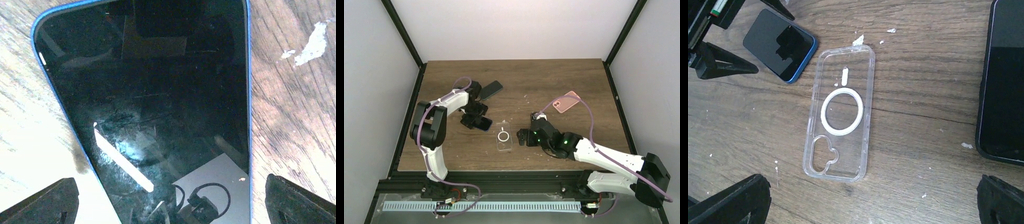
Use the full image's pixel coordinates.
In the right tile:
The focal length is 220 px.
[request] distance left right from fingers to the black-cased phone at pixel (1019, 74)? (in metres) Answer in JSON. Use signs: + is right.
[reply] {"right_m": 0.120}
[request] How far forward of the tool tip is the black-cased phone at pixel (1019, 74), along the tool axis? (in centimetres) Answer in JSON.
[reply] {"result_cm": 10.6}
